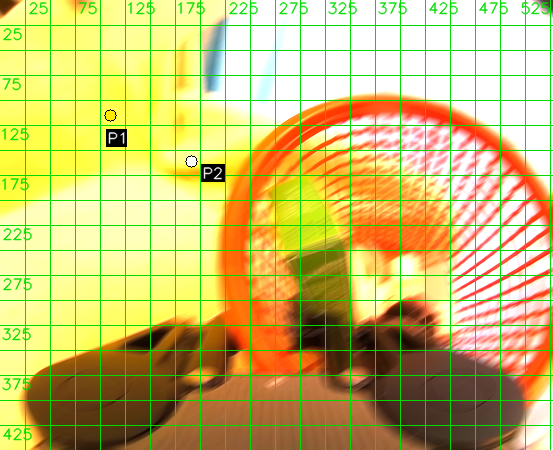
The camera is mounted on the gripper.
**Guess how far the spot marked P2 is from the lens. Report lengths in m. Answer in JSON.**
{"estimate_m": 0.32}

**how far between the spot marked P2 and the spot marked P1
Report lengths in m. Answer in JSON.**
{"estimate_m": 0.19}

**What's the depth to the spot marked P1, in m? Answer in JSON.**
{"estimate_m": 0.33}

